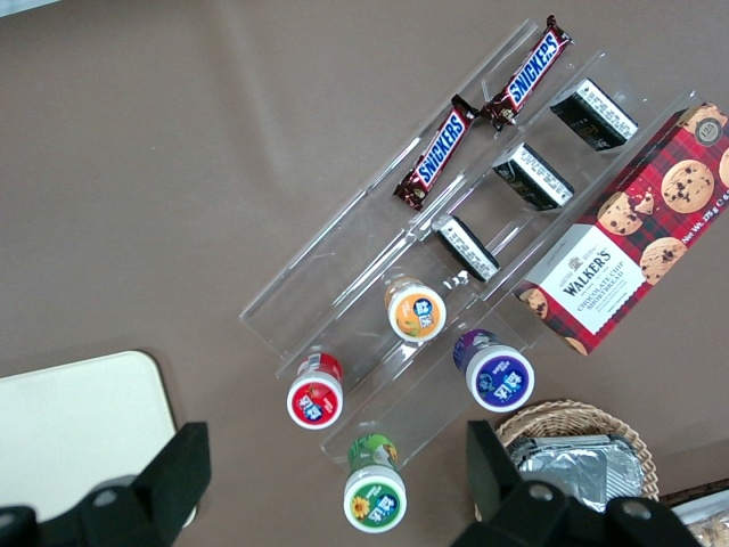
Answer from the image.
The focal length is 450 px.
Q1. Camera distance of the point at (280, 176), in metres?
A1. The point at (280, 176) appears at a camera distance of 0.568 metres.

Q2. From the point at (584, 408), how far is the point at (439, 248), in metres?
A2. The point at (439, 248) lies at a distance from the point at (584, 408) of about 0.270 metres.

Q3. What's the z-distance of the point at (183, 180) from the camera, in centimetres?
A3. The distance from the camera to the point at (183, 180) is 56.2 centimetres.

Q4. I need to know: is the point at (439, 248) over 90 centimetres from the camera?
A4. no

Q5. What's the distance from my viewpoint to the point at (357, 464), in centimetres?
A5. In camera coordinates, the point at (357, 464) has a depth of 44.0 centimetres.

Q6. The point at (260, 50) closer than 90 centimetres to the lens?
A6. yes

